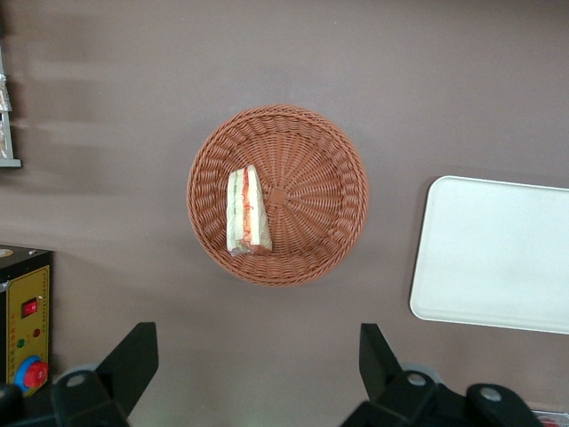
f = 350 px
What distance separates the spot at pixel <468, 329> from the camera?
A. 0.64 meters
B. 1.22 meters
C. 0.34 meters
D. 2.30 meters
A
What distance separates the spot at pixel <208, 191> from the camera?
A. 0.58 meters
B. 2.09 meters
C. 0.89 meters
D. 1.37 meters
A
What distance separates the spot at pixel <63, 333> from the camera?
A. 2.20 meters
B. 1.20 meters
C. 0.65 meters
C
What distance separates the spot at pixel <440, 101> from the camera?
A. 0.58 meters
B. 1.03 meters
A
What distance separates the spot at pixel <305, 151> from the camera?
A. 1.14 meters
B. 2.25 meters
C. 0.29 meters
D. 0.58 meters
D
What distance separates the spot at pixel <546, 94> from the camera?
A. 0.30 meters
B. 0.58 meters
B
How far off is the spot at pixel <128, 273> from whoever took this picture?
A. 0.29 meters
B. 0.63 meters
B
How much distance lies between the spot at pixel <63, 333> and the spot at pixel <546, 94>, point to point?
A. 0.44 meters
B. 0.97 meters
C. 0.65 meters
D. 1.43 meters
B
